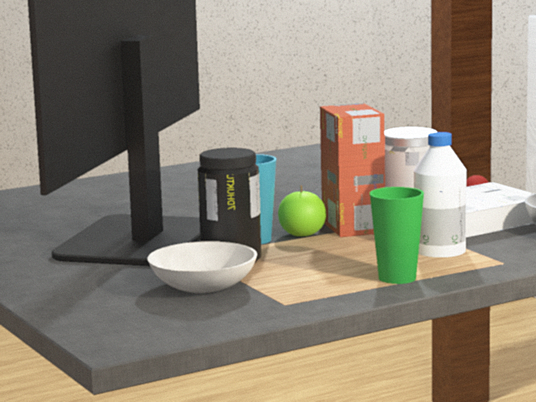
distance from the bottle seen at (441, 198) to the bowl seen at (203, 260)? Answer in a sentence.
The vector from the bottle seen at (441, 198) to the bowl seen at (203, 260) has a length of 0.31 metres.
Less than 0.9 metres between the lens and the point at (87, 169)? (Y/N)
N
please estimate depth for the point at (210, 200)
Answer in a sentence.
The distance between the lens and the point at (210, 200) is 1.85 metres.
